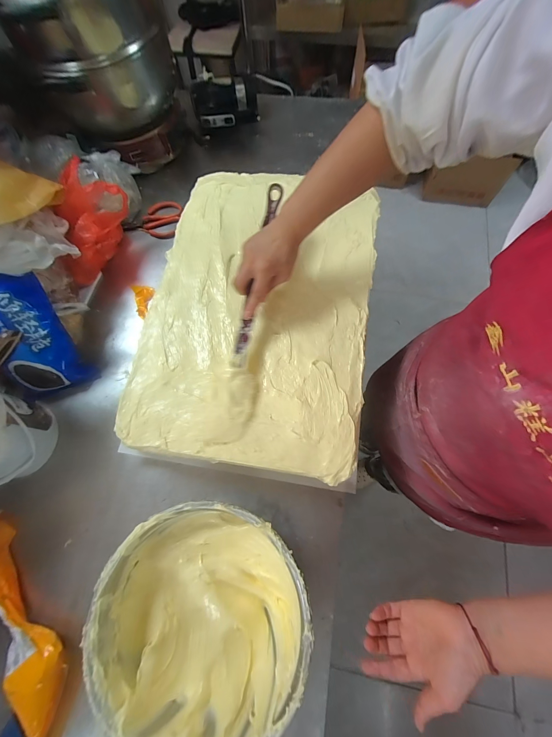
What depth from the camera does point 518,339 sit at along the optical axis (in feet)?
0.773

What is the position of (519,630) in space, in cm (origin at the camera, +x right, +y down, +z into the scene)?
(23.9, 25.6, 28.2)

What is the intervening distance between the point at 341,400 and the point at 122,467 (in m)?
0.390

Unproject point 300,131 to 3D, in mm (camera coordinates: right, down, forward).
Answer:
(61, -595, 726)

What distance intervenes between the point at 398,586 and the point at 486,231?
1.578 m

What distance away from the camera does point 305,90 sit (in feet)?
4.882

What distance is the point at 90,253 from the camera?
53.8 centimetres

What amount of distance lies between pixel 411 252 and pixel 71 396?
4.926ft

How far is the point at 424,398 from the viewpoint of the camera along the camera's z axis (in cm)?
39.3

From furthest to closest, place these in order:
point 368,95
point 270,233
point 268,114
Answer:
point 268,114
point 270,233
point 368,95

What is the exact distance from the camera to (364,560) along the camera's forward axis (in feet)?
3.563

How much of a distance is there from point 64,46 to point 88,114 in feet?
0.281

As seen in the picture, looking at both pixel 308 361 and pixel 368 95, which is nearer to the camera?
pixel 368 95

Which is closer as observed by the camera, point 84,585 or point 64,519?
point 84,585

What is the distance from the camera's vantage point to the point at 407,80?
0.924 ft

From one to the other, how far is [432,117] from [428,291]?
132.8cm

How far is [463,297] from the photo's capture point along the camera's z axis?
1.423 meters

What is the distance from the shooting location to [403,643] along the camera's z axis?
346 millimetres

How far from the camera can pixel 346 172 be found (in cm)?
36.6

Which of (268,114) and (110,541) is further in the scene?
(268,114)

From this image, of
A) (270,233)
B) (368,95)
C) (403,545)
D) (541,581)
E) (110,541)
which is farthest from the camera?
(403,545)

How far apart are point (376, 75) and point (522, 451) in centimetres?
41.3

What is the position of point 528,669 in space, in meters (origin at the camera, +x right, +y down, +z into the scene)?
(0.233, 0.278, 0.266)
